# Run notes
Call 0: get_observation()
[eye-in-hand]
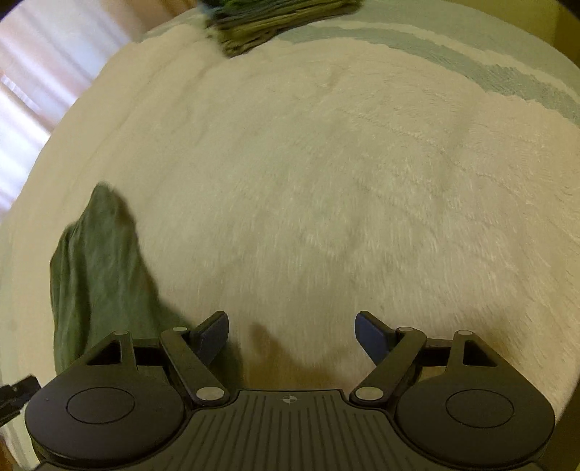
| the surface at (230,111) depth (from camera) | 288 mm |
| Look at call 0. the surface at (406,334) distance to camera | 89 mm |
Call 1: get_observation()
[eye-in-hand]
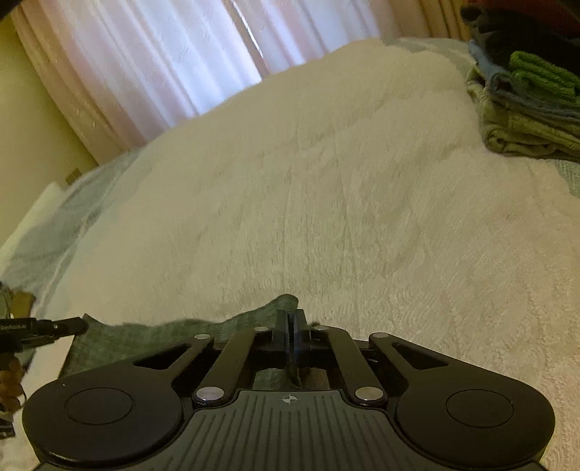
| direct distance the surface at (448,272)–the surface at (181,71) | 1597 mm |
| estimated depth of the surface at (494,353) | 121 mm |
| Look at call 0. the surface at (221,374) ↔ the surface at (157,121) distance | 375 mm |
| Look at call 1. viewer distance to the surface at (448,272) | 175 mm |
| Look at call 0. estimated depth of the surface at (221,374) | 188 mm |
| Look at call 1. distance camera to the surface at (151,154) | 897 mm |
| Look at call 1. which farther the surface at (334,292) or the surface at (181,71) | The surface at (181,71) |
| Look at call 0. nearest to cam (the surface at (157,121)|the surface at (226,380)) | The surface at (226,380) |
